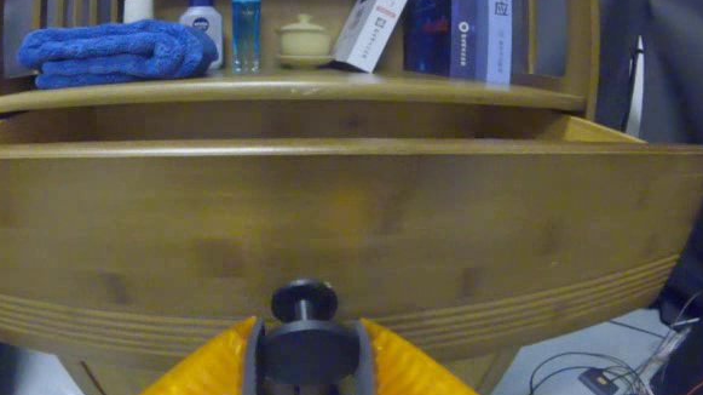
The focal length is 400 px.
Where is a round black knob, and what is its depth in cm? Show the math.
Pixel: (303, 298)
Edge pixels: (271, 301), (336, 301)
Apparent size = 336 - 271 = 65 px
Actual size: about 2.6 cm
Distance from the camera = focal length * actual size / apparent size = 400 * 2.6 / 65 = 16.0 cm
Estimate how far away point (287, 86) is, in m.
0.278
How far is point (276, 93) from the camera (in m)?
0.277
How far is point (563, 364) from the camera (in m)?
0.776
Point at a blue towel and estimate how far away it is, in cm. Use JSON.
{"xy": [140, 50], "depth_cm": 30.0}
